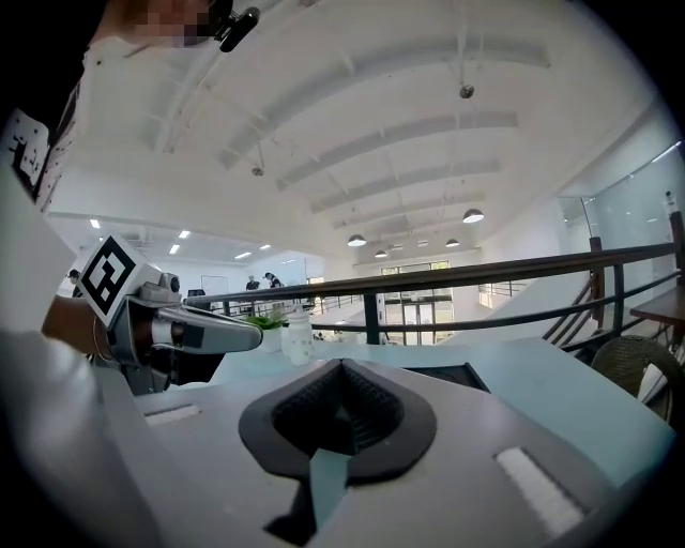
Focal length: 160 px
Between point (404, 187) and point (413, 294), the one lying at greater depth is point (413, 294).
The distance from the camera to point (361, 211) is seventeen feet.
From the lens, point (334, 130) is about seven feet away.
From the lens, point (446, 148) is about eight feet away.
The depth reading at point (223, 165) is eight feet.
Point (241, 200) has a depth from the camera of eleven feet.
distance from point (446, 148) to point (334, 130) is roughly eight feet
